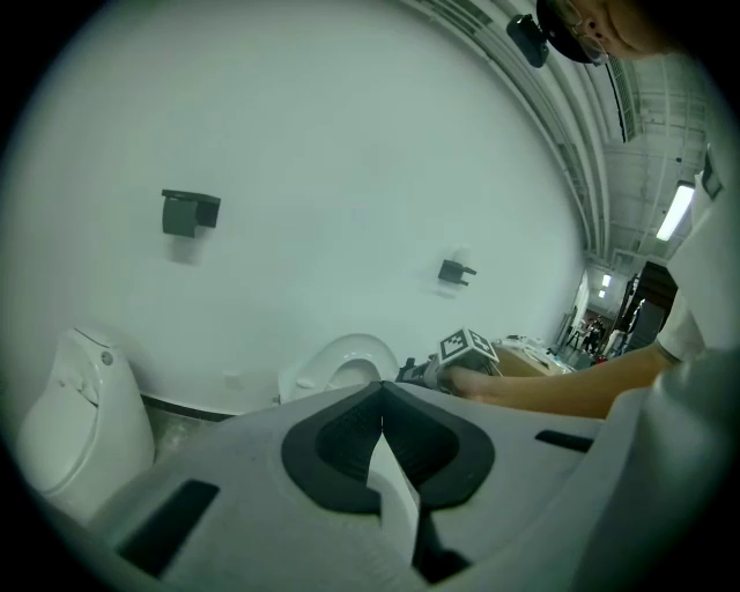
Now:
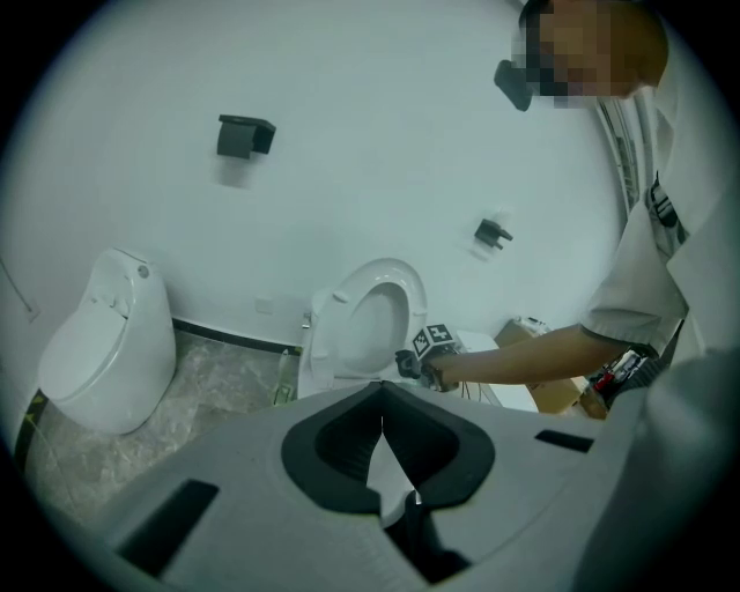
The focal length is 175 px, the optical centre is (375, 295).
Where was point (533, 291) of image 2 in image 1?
[506, 311]
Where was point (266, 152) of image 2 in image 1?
[213, 225]
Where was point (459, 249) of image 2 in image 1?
[423, 292]
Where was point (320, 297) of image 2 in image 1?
[287, 380]
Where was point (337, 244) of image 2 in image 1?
[298, 312]
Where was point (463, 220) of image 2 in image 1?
[423, 265]
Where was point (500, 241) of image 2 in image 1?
[464, 277]
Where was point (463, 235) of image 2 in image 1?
[425, 279]
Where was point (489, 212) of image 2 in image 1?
[449, 250]
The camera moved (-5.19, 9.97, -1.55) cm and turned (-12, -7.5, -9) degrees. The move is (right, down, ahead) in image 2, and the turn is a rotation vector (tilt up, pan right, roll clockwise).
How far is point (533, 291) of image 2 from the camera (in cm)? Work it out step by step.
Same point in image 1: (506, 311)
Lens distortion: too large to triangulate
Estimated depth ~ 114.8 cm
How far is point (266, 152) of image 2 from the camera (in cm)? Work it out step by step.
Same point in image 1: (213, 225)
Lens distortion: too large to triangulate
Estimated depth ~ 45.6 cm
